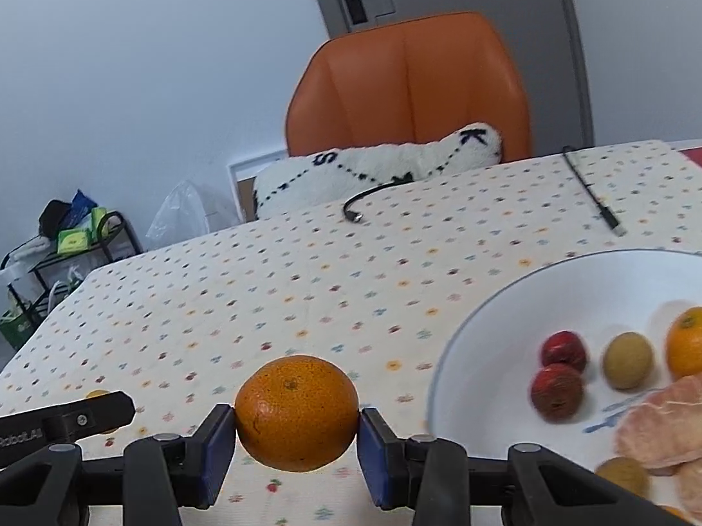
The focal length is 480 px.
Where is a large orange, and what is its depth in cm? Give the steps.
Location: (297, 409)
Edges: (291, 356), (303, 470)
Apparent size = sqrt((303 - 291)**2 + (470 - 356)**2) = 115 px
True size ~ 3.3 cm
Depth = focal length * true size / apparent size = 480 * 3.3 / 115 = 13.8 cm
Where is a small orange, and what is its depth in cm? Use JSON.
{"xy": [701, 343], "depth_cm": 15.6}
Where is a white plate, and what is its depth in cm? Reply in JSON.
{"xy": [601, 296], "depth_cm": 22.3}
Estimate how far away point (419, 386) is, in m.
0.25
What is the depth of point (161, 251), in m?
0.56
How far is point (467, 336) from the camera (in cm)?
21.6
